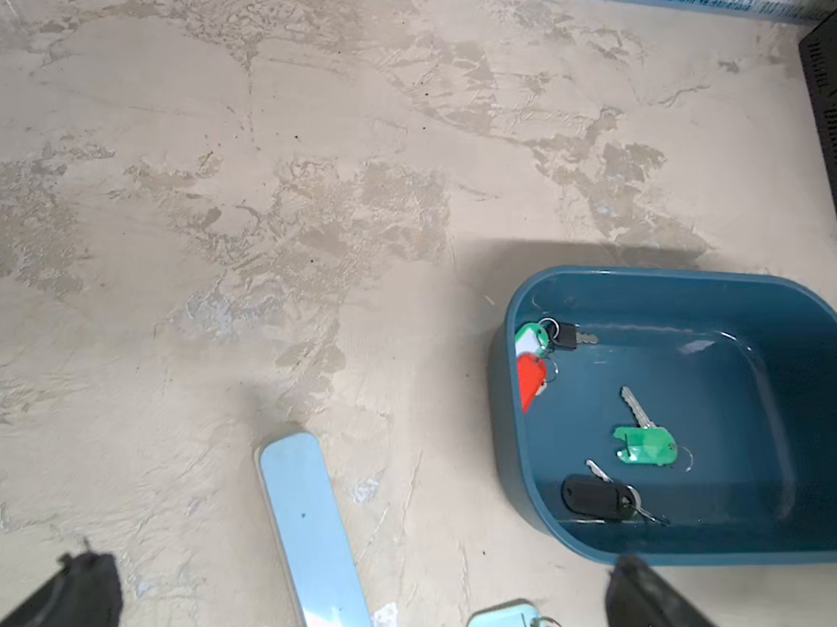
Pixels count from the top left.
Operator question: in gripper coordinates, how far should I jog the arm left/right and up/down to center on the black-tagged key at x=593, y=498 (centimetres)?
Right: 15.4 centimetres, down: 18.0 centimetres
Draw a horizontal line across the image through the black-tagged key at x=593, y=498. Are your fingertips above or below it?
Below
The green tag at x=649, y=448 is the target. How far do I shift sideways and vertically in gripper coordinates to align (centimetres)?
Right: 20.0 centimetres, down: 16.3 centimetres
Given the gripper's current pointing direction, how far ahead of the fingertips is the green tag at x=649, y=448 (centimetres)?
Roughly 20.7 centimetres
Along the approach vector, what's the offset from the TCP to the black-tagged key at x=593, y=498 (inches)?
Roughly 7.1 inches
